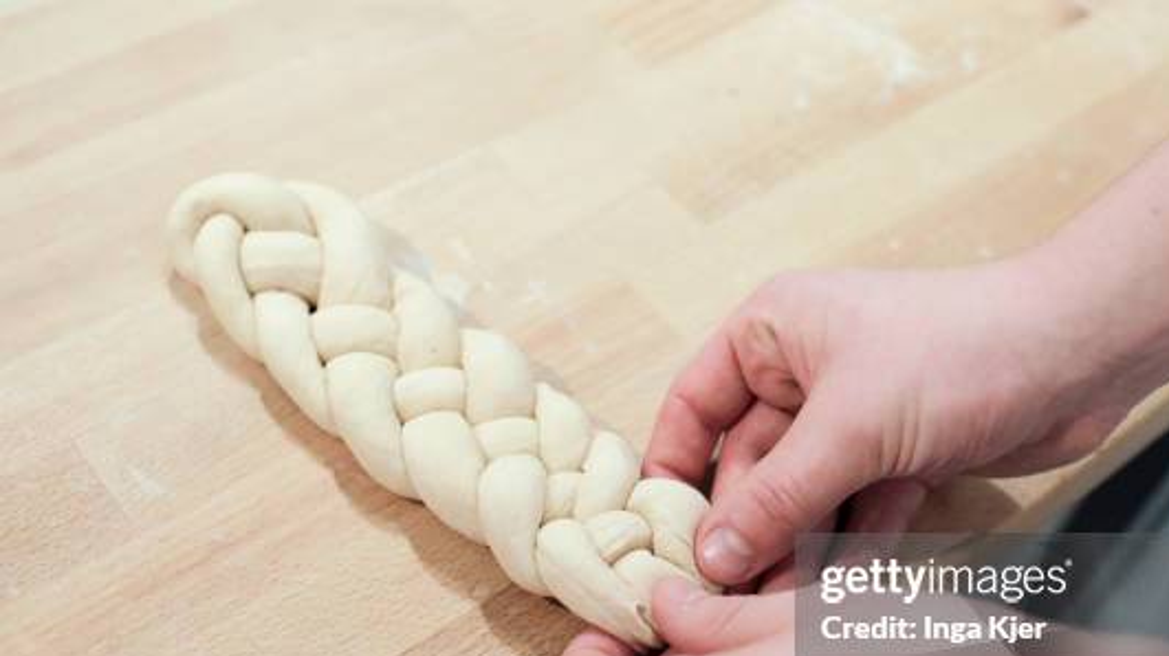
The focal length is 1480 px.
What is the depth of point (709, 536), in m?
0.502
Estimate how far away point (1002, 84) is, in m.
0.675
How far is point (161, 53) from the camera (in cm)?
65.5
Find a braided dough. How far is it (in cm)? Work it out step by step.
Location: (434, 399)
Edge pixels: (183, 192), (698, 580)
Apparent size = √((698 - 183)² + (580 - 192)²) = 645 px
Physical size ≈ 23.0 cm
Depth = focal length × physical size / apparent size = 1480 × 23.0 / 645 = 52.8 cm
